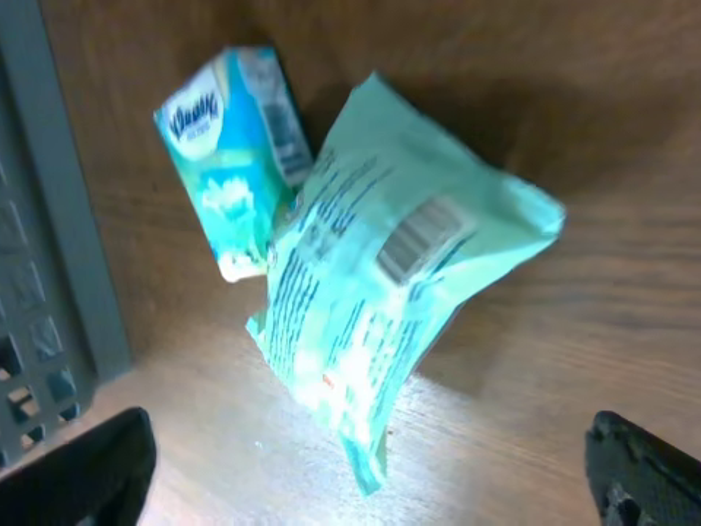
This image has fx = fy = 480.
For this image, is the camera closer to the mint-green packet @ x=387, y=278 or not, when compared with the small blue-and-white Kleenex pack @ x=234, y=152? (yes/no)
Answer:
yes
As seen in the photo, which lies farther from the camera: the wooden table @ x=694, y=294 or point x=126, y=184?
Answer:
point x=126, y=184
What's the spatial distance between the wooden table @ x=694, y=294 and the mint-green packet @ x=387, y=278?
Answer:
about 8.0cm
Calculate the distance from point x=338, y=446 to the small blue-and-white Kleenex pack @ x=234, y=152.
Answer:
about 15.4cm
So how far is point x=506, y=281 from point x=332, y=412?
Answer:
about 7.2cm
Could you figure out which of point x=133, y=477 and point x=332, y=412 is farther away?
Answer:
point x=332, y=412
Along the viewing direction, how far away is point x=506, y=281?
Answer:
about 15.1cm
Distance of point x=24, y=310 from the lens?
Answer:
about 28.4cm
